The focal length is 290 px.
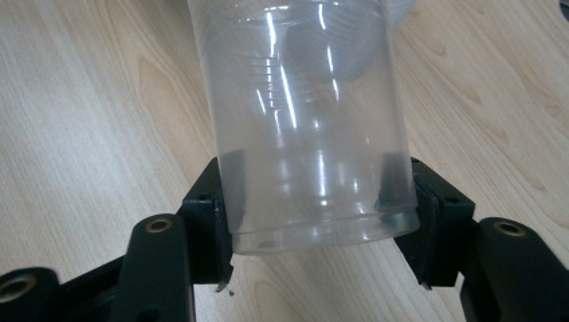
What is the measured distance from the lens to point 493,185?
0.224m

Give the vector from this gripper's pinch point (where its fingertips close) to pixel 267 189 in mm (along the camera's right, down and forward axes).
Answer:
(-13, 1, -38)

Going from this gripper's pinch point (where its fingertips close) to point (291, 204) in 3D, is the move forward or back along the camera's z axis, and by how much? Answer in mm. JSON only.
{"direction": "back", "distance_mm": 39}

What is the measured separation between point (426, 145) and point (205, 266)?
7.93 inches

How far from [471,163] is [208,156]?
19.9 centimetres

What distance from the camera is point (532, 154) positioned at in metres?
0.236

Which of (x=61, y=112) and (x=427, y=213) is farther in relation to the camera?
(x=61, y=112)

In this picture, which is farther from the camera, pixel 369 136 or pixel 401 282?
pixel 401 282

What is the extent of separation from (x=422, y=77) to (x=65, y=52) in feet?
0.880

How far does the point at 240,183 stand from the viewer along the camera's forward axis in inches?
2.99

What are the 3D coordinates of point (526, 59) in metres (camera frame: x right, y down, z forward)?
(0.217, -0.090, 0.259)

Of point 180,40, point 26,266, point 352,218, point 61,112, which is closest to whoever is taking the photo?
point 352,218

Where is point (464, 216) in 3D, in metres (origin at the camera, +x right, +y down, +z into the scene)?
(0.043, 0.013, 0.069)

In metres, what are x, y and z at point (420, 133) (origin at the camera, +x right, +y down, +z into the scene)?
(0.106, -0.021, 0.226)

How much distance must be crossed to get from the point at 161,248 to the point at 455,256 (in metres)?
0.070

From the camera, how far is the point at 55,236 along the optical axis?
17.5 centimetres

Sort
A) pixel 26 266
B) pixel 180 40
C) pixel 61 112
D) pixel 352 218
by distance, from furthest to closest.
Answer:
pixel 180 40
pixel 61 112
pixel 26 266
pixel 352 218

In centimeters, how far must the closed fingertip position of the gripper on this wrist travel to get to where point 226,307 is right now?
11.5

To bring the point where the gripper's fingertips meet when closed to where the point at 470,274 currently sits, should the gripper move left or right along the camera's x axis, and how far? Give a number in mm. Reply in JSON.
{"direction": "right", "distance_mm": 35}

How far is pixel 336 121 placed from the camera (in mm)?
74

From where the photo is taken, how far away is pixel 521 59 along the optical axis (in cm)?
25.9

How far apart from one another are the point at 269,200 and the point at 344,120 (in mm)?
28

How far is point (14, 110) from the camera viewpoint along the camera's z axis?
188 mm

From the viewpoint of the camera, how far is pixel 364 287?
0.192 m

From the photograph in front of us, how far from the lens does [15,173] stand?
0.180 meters

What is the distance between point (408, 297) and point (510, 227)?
5.98 inches

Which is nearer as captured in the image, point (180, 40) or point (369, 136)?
point (369, 136)
